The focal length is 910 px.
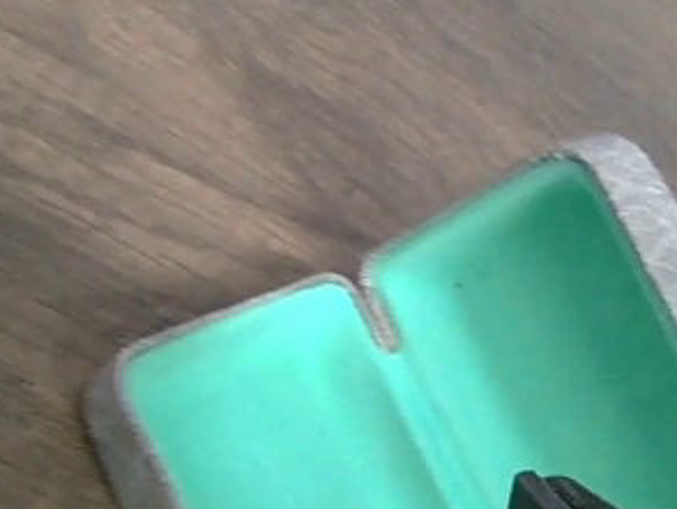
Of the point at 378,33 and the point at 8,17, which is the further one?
the point at 378,33

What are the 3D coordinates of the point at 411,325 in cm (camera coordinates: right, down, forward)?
(1.4, 1.5, 19.4)

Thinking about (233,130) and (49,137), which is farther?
(233,130)

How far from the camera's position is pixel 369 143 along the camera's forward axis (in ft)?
0.821

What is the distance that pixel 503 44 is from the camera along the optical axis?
31.7cm

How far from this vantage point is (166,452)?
163 millimetres

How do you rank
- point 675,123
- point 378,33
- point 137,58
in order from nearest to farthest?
point 137,58 → point 378,33 → point 675,123

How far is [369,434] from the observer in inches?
7.85

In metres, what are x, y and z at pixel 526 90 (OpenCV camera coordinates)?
(0.062, -0.055, 0.313)

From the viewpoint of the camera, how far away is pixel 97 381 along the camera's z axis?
16.3 cm

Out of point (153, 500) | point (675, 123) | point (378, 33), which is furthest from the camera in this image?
point (675, 123)

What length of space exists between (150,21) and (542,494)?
16.1 centimetres

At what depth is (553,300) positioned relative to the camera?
0.168m

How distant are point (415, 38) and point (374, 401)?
131 millimetres

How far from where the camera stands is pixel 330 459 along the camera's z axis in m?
0.194

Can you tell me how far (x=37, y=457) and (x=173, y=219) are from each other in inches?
2.42

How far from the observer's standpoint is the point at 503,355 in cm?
18.2

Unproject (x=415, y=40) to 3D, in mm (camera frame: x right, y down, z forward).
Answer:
(23, -67, 284)

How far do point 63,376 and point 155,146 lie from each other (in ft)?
0.199

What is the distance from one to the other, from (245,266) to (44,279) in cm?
4.9

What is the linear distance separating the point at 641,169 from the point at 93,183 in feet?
0.346

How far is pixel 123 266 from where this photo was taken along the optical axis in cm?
18.4

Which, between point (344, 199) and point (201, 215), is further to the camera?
point (344, 199)
